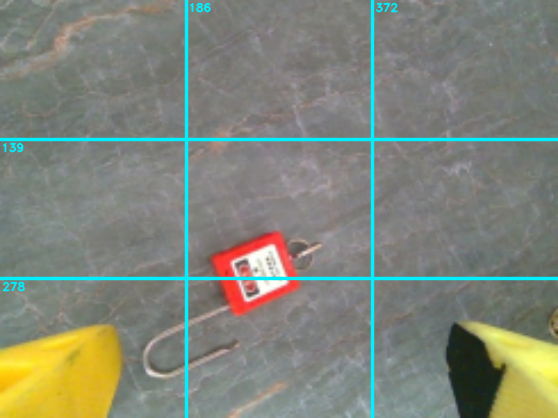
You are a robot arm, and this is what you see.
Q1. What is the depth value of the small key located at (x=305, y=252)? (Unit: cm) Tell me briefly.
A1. Somewhere near 26.5 cm.

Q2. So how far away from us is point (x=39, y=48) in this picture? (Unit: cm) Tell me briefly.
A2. Maybe 22.8 cm.

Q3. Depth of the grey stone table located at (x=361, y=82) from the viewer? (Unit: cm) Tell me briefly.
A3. It's roughly 30.2 cm from the lens.

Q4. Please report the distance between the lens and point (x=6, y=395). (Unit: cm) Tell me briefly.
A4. Close to 6.2 cm.

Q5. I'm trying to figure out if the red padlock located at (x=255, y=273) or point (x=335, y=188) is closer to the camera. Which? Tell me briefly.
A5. The red padlock located at (x=255, y=273) is nearer.

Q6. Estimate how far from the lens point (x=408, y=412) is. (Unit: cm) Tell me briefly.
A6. I'd say 28.4 cm.

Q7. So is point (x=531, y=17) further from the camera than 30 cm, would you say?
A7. yes

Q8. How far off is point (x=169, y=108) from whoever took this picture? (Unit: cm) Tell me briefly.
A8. Depth: 25.0 cm.

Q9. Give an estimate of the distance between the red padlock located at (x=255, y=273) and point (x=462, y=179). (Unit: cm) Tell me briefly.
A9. Around 20.1 cm.

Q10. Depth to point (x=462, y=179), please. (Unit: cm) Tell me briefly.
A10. Point (x=462, y=179) sits about 32.4 cm away.

